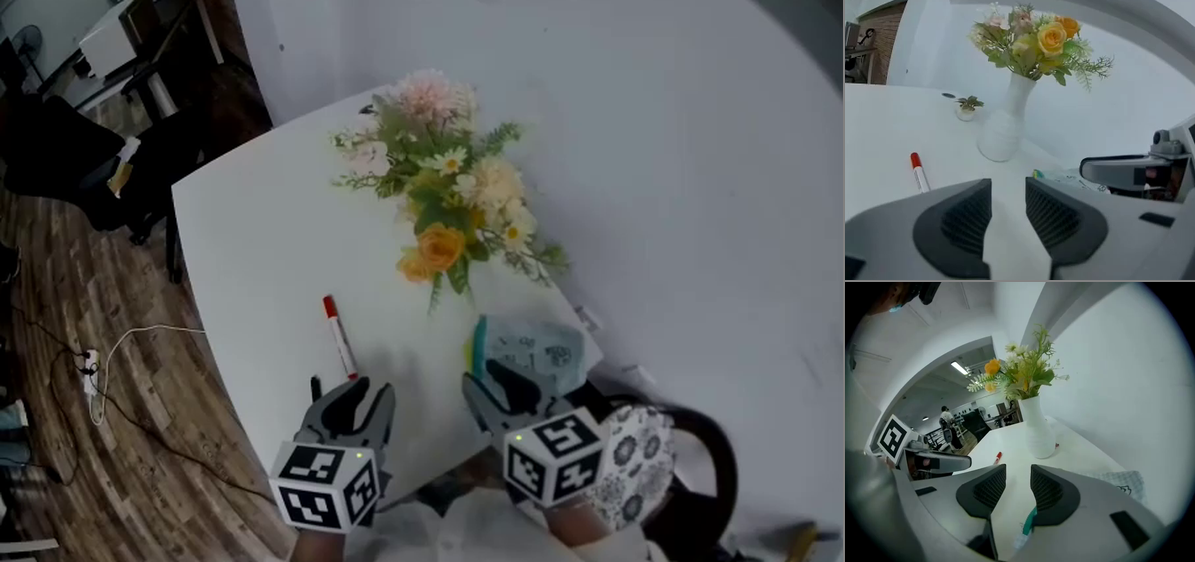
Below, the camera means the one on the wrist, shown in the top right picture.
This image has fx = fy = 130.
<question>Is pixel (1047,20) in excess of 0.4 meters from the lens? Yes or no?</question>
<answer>No</answer>
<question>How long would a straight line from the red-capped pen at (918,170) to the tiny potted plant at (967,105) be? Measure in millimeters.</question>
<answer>270 millimeters</answer>
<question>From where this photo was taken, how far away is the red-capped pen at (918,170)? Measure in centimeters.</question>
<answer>18.4 centimeters</answer>
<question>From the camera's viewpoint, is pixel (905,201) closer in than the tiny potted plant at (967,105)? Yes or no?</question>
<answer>Yes</answer>
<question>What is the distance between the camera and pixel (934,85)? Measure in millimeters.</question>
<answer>845 millimeters</answer>
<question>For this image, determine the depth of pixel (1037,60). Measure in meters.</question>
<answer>0.205 meters</answer>
